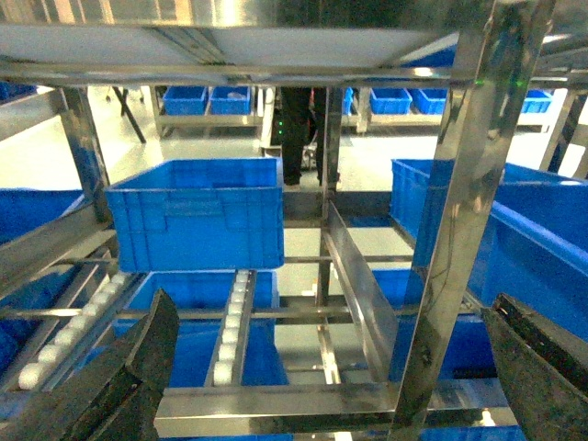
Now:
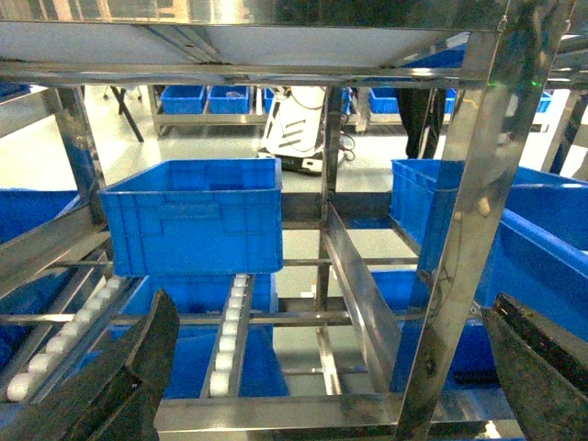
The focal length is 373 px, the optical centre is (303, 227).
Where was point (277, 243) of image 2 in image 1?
[278, 239]
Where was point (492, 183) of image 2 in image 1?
[482, 178]
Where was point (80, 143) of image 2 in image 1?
[85, 144]
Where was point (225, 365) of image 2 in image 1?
[228, 356]
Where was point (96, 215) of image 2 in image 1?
[101, 213]
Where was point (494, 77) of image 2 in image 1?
[482, 76]
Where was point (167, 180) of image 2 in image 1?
[170, 179]
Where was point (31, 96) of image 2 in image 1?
[37, 96]
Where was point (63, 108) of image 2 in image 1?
[69, 109]
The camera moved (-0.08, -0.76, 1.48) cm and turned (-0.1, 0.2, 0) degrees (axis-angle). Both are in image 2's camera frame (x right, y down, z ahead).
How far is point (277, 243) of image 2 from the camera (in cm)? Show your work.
In image 1: (278, 239)
Lens distortion: small
With the camera's turn undone = (278, 239) rotated by (0.1, -0.2, 0) degrees = (277, 238)
Parallax in y = 238 − 243 = -5 px, too small to triangulate
Depth by eye ≈ 69.7 cm
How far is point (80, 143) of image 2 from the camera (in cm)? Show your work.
In image 1: (85, 144)
Lens distortion: small
With the camera's turn undone = (85, 144) rotated by (0.1, -0.2, 0) degrees = (83, 143)
Parallax in x = 83 − 80 = 3 px, too small to triangulate
Depth by eye ≈ 94.4 cm
